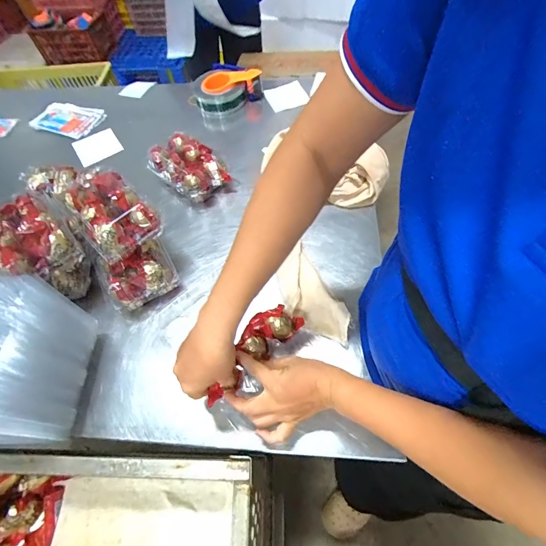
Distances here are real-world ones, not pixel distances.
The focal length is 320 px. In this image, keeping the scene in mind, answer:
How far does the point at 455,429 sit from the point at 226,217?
1.678 feet

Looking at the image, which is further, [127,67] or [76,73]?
[127,67]

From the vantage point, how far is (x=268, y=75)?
1.137m

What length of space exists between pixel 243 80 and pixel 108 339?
0.676 m

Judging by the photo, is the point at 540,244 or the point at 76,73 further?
the point at 76,73

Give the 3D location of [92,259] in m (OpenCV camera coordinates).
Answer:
(-0.331, -0.024, 0.593)

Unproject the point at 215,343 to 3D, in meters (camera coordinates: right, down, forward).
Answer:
(-0.061, 0.074, 0.339)

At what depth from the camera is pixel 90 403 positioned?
0.498 metres

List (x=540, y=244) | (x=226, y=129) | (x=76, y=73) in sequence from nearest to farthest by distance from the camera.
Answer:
(x=540, y=244)
(x=226, y=129)
(x=76, y=73)

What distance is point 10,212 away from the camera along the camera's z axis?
0.512 meters

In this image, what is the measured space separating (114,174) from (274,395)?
17.50 inches

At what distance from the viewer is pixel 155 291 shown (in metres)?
0.536

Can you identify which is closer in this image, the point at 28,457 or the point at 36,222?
the point at 28,457

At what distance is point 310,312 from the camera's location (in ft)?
1.727

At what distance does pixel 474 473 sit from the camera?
0.842 ft

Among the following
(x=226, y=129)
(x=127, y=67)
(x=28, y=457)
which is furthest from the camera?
(x=127, y=67)

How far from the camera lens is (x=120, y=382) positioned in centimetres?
50.4

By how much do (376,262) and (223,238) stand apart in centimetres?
29.1

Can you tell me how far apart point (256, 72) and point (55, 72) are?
2.504 feet

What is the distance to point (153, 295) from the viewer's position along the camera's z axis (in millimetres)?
537

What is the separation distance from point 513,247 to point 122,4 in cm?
230.1

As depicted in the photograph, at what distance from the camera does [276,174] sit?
31.7 cm

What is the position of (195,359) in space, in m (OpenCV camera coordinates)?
(-0.084, 0.095, 0.352)
